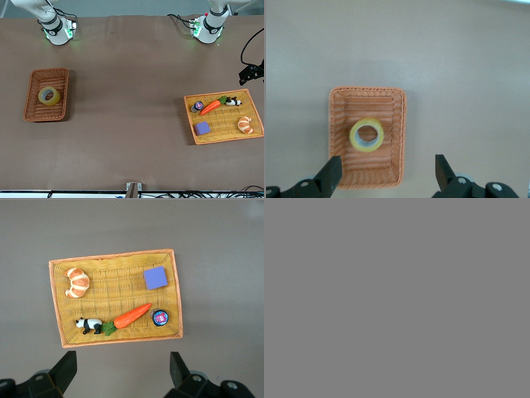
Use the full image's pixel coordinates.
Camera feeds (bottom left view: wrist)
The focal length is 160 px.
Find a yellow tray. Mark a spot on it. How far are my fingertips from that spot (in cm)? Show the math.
Where the fingertips would meet: pixel (123, 361), depth: about 16.4 cm
Yellow tray: pixel (177, 303), depth: about 49.9 cm
Forward = object depth - fingertip depth = 49.9 - 16.4 = 33.5 cm
Right of the fingertips: about 14.9 cm
Down from the fingertips: about -5.4 cm
Straight-line distance = sqrt(forward^2 + right^2 + down^2) = sqrt(33.5^2 + 14.9^2 + (-5.4)^2) = 37.1 cm
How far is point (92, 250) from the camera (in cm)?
55.5
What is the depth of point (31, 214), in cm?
54.9
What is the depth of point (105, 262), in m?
0.521
